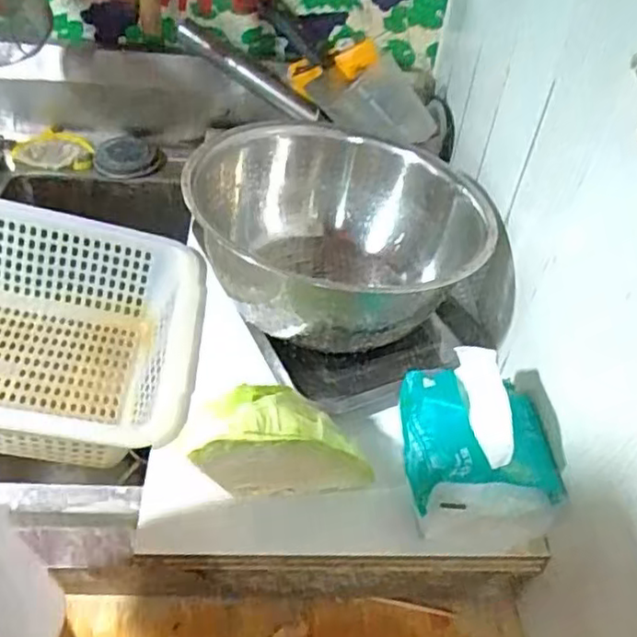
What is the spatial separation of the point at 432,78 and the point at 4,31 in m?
0.544

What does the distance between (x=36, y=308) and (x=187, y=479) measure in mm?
295

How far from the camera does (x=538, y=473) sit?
1.538 ft

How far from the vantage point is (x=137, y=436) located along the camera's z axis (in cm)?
51.7

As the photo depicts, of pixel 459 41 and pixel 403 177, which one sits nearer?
pixel 403 177

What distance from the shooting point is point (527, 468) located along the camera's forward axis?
466mm

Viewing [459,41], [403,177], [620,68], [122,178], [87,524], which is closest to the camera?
[620,68]

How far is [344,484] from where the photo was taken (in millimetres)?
503

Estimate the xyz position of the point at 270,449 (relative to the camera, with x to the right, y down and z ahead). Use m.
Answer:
(-0.033, 0.089, 0.454)

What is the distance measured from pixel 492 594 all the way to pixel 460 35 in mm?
612

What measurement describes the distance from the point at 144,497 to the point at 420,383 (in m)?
0.237

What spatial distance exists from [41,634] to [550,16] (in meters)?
0.541

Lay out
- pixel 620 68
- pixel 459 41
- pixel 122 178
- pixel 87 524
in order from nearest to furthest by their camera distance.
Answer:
1. pixel 620 68
2. pixel 87 524
3. pixel 459 41
4. pixel 122 178

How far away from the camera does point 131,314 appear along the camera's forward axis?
2.384ft

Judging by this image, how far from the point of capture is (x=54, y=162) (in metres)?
0.853

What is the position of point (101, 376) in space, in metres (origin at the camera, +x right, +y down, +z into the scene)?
(-0.217, 0.059, 0.671)

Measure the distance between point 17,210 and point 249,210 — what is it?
0.227m

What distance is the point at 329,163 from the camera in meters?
0.679

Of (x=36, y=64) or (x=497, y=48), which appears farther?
(x=36, y=64)

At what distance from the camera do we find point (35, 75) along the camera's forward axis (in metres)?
0.843

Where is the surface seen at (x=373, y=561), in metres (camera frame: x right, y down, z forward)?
(0.040, 0.177, 0.488)

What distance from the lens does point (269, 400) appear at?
465mm
